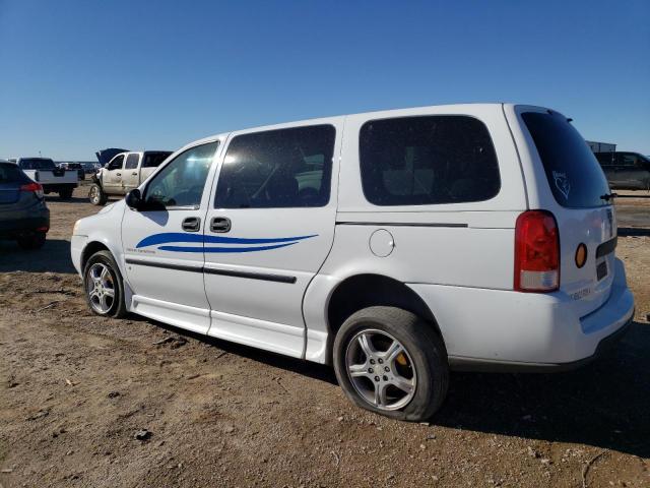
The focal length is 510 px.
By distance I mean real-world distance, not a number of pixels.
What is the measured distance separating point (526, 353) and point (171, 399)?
221cm

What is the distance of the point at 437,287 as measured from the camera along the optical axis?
273 cm

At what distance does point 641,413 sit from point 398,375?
1505 mm

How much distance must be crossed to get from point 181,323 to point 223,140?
5.05 ft

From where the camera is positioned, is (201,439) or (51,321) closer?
(201,439)

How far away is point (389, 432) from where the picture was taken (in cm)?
290

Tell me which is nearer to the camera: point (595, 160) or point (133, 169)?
point (595, 160)

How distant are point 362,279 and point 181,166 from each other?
210 centimetres

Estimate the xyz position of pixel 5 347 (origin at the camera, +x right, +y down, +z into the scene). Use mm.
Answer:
(-2678, 864, 4258)

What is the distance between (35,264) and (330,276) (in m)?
6.52

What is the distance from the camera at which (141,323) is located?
4883 millimetres

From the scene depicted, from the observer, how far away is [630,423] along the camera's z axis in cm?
296

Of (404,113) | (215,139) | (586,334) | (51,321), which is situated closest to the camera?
(586,334)

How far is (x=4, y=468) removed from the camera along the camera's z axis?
8.48 ft

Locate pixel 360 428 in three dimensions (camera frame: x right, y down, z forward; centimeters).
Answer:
(20, 107, 296)

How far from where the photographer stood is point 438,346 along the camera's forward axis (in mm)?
2848

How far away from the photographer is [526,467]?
101 inches

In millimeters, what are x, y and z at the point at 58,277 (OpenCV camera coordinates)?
(-3638, 450, 6930)

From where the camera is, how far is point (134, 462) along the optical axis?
262 centimetres

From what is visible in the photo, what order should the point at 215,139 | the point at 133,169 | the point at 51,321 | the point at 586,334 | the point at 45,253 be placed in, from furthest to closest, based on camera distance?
the point at 133,169 → the point at 45,253 → the point at 51,321 → the point at 215,139 → the point at 586,334

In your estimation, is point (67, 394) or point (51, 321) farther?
point (51, 321)

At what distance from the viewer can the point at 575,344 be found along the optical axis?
100 inches

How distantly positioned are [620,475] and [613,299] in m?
1.07
